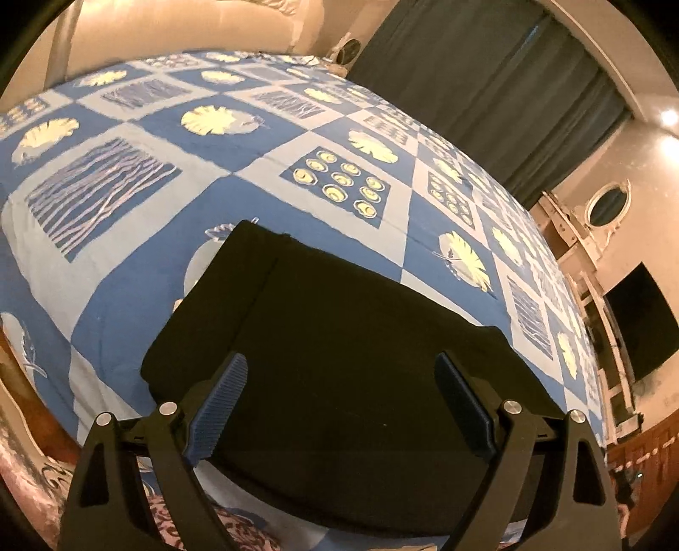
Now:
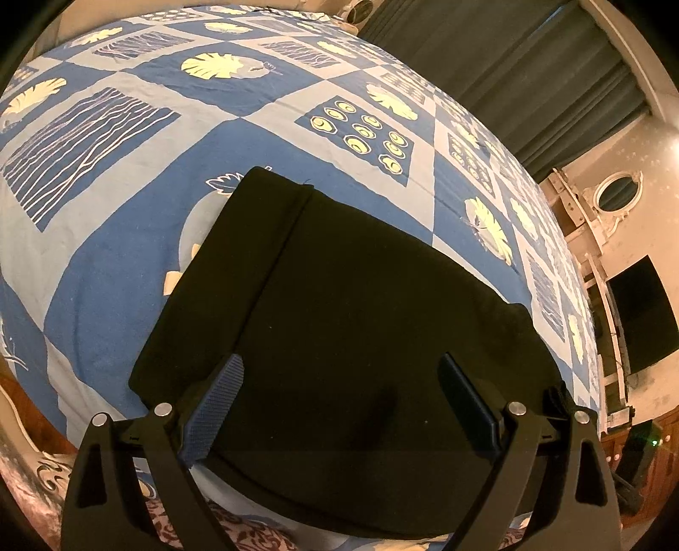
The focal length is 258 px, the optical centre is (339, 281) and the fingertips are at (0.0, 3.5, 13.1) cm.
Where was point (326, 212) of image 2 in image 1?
[296, 256]
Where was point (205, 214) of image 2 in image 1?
[203, 258]
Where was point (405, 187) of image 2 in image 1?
[378, 229]
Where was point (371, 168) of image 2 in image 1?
[346, 215]
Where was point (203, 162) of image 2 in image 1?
[201, 214]
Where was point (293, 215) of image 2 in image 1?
[270, 259]
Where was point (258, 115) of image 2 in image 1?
[248, 170]
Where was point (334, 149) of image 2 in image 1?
[312, 199]
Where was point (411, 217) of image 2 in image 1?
[381, 256]
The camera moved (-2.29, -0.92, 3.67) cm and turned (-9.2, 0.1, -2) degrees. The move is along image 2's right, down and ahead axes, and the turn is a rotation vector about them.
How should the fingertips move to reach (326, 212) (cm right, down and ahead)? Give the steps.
In image 1: (296, 256)
Lens distortion: small
Without the rotation = (296, 256) rotated by (9.2, -0.1, 2) degrees = (296, 212)
Parallax in x = 296 - 326 = -30 px
Pixels from centre = 296 - 339 = -43 px
Depth = (focal length * move right - pixels from centre * move ahead) / parallax = (258 * (-2.29) - (-43) * 3.67) / (-30) = (-590.82 - (-157.81)) / (-30) = -433.01 / (-30) = 14.4 cm
Right of the camera = (x - centre x) * depth / focal length = (326 - 339) * 14.4 / 258 = -0.7 cm
Down from the camera = (y - centre y) * depth / focal length = (212 - 281) * 14.4 / 258 = -3.9 cm
From the fingertips = (right, down, depth) - fingertips = (-0.7, -3.9, 14.4) - (0.0, 3.5, 13.1) = (-0.7, -7.4, 1.3) cm
Would the fingertips close on that exact spot? no
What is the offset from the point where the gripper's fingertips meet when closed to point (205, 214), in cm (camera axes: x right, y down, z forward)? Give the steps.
In image 1: (203, 258)
Lens distortion: too large to triangulate
Estimated depth ≈ 14.1 cm
Right of the camera ≈ -8.4 cm
Down from the camera ≈ -4.2 cm
From the fingertips = (right, down, depth) - fingertips = (-8.4, -4.2, 14.1) - (0.0, 3.5, 13.1) = (-8.4, -7.7, 1.0) cm
Would the fingertips close on that exact spot? no
